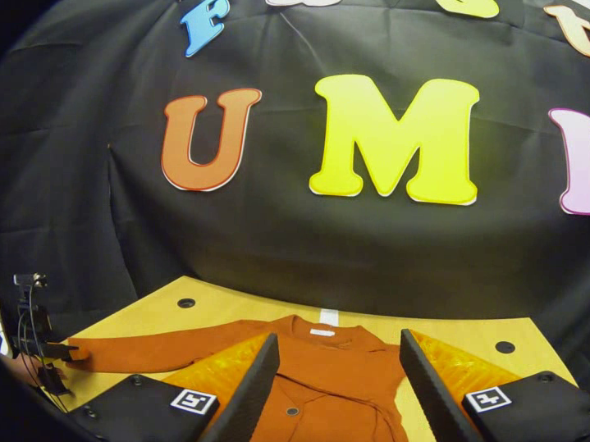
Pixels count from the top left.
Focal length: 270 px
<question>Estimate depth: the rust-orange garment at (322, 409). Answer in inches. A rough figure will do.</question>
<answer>Relative to the camera, the rust-orange garment at (322, 409) sits at a depth of 12 in.</answer>
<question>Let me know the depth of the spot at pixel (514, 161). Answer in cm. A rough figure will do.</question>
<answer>Relative to the camera, the spot at pixel (514, 161) sits at a depth of 38 cm.</answer>
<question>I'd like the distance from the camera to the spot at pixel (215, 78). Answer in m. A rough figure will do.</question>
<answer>The spot at pixel (215, 78) sits 0.58 m from the camera.</answer>
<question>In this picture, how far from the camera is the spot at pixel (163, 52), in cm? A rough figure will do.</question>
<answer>The camera is separated from the spot at pixel (163, 52) by 60 cm.</answer>
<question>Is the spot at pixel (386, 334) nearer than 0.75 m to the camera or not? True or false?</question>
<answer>True.</answer>
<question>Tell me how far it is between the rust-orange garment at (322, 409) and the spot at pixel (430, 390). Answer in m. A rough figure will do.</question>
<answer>As the crow flies, the rust-orange garment at (322, 409) to the spot at pixel (430, 390) is 0.34 m.</answer>
